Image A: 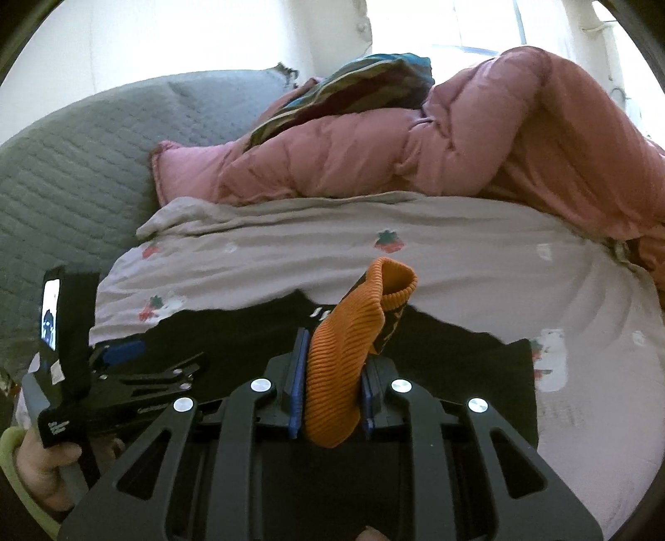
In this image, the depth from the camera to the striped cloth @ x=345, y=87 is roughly 472 millimetres.
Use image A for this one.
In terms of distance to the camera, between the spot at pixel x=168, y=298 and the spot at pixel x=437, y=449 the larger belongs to the spot at pixel x=168, y=298.
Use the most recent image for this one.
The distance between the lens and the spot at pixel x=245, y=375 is 252 millimetres.
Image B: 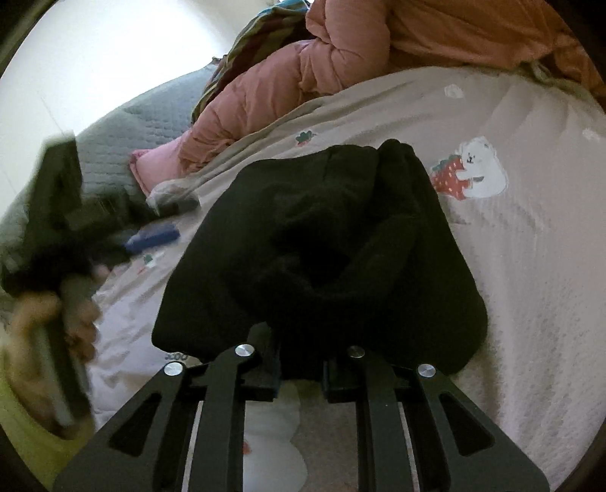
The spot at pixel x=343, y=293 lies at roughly 87 millimetres from the camera.
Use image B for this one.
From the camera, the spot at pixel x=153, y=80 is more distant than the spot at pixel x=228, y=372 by 963 millimetres.
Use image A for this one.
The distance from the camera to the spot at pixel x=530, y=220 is 368 millimetres.
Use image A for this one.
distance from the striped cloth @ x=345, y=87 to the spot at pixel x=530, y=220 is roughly 488 millimetres
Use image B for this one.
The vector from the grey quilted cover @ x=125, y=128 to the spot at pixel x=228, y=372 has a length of 1203 millimetres.
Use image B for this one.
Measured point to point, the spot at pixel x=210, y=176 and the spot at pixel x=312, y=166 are 475 millimetres apart.
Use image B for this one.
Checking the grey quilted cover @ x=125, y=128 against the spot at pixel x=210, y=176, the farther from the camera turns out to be the grey quilted cover @ x=125, y=128.
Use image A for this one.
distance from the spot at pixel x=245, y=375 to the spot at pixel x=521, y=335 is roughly 325 millimetres
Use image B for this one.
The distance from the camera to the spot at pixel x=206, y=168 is 581 millimetres.
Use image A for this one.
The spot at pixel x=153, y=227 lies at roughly 579 millimetres from the camera.
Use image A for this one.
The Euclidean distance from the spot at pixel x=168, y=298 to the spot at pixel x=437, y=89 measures 681 millimetres.
